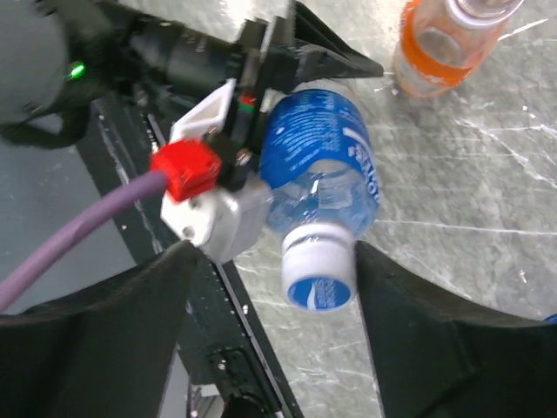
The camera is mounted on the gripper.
Q: Can you tell me whether the blue-labelled bottle at pixel [318, 169] or the orange bottle at pixel [447, 35] is closer to the gripper's fingertips?
A: The blue-labelled bottle.
Q: Is the blue label at pixel [314, 293] beyond a 1.3 centimetres straight-line reach from the fingertips of the gripper?
A: Yes.
